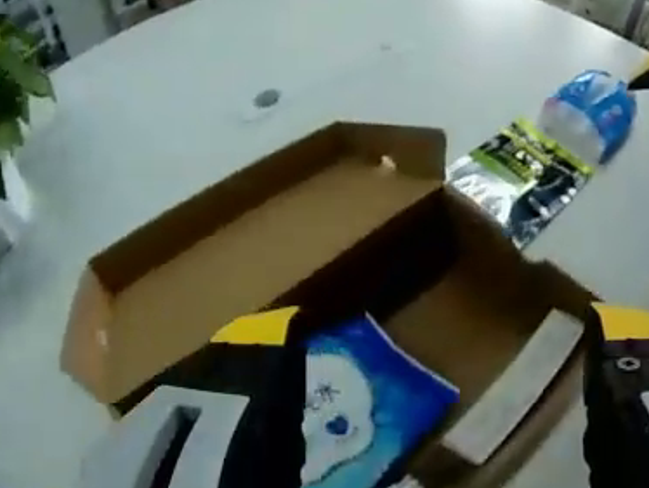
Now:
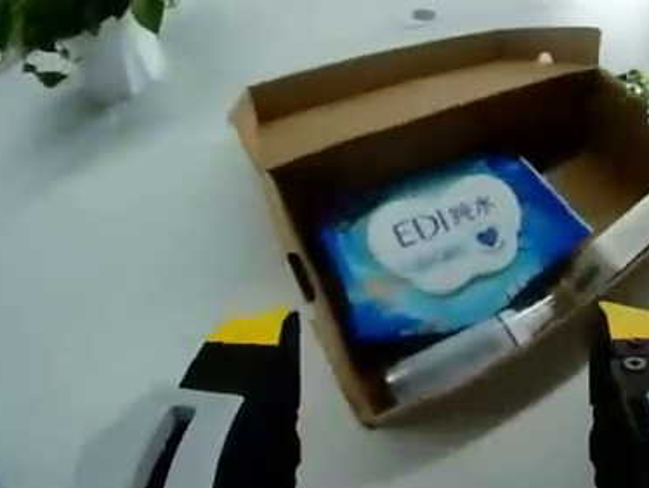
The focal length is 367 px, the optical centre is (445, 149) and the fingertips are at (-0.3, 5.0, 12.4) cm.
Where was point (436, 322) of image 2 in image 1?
out of view
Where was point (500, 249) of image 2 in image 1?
[354, 435]
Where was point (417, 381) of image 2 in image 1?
out of view
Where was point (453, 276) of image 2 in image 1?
[313, 467]
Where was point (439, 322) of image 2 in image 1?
out of view
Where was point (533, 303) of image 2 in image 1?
[400, 479]
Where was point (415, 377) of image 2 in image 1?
out of view
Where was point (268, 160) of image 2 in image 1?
[112, 387]
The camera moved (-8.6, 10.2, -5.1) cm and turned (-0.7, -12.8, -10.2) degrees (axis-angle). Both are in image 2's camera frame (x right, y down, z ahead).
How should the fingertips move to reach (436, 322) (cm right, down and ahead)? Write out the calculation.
Same point in image 1: out of view, so can't triangulate
Depth by eye: about 20.5 cm
Right of the camera: about -0.5 cm
Down from the camera: about 10.5 cm
From the fingertips = (right, down, depth) - fingertips = (-0.5, 10.5, 20.5) - (-0.3, 5.0, 12.4) = (-0.2, 5.5, 8.1) cm
Is that point where the fingertips would close? no
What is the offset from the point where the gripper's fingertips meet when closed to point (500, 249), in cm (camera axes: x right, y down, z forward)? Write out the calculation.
Same point in image 1: (354, 435)
Lens distortion: too large to triangulate
Depth by eye: about 24.1 cm
Right of the camera: about 3.7 cm
Down from the camera: about 6.8 cm
From the fingertips = (right, down, depth) - fingertips = (3.7, 6.8, 24.1) - (-0.3, 5.0, 12.4) = (4.0, 1.8, 11.7) cm
Is that point where the fingertips would close? no
